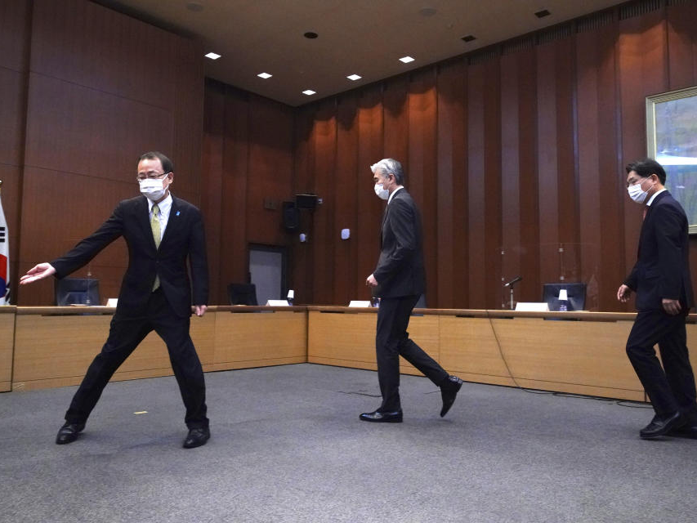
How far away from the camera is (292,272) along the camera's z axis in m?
9.39

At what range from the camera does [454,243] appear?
7365mm

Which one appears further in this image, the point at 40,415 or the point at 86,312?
the point at 86,312

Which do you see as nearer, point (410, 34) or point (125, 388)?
point (125, 388)

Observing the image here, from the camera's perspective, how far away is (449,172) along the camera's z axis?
7477mm

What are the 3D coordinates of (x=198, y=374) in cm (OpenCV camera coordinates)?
(-67, 51, 242)

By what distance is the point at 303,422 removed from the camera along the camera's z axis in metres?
2.90

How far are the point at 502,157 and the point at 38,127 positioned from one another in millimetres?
5438

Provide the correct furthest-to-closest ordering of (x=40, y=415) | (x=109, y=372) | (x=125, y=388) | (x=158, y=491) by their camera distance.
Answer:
1. (x=125, y=388)
2. (x=40, y=415)
3. (x=109, y=372)
4. (x=158, y=491)

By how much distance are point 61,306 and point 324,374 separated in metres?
2.41

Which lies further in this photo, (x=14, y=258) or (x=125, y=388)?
(x=14, y=258)

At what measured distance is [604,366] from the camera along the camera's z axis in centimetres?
387

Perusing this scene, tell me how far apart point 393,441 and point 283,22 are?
588 centimetres

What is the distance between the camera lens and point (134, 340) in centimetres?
246

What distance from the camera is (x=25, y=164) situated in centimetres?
573

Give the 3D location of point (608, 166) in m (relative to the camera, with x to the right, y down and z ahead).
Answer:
(3.00, -1.10, 6.10)

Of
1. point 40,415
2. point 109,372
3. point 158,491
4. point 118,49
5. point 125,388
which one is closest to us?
point 158,491

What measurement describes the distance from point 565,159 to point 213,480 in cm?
587

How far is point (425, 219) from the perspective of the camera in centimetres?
768

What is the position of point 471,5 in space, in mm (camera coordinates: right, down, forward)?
(1434, -2994, 6225)

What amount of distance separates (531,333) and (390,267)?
6.49 ft

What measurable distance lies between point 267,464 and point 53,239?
4.89 m

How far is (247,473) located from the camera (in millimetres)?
1972
